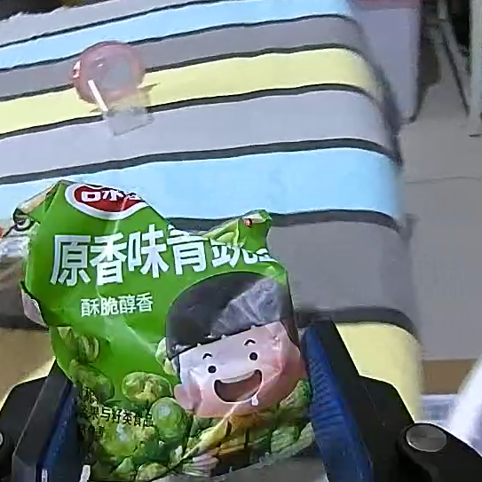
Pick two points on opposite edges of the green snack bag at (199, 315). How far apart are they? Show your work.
True span: about 4.9 cm
Opposite edges: (53, 346), (289, 297)
Apparent span = sqrt((289 - 53)^2 + (346 - 297)^2) = 241 px
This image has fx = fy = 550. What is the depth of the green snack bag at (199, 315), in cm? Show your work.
Depth = focal length * true span / apparent span = 550 * 4.9 / 241 = 11.2 cm
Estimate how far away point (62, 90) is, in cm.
38.4
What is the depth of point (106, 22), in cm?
45.6
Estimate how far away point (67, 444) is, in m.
0.083
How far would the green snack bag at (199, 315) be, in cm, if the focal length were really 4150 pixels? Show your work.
Depth = focal length * true span / apparent span = 4150 * 4.9 / 241 = 84.4 cm
